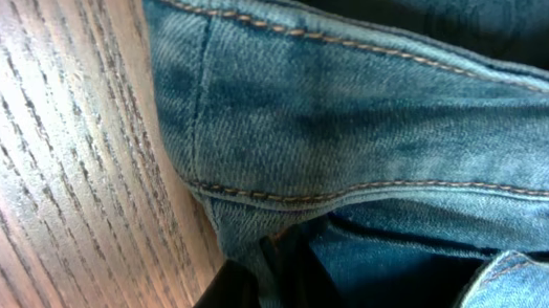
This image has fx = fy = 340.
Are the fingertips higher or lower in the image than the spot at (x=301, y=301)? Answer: In the image, the fingertips appear higher than the spot at (x=301, y=301).
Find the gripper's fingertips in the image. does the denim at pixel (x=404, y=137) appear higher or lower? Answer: The denim at pixel (x=404, y=137) is higher in the image.
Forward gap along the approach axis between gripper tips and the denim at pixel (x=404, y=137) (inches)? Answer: It's 0.4 inches.
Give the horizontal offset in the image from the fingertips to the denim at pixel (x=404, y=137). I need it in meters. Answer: My estimate is 0.035 meters to the right.
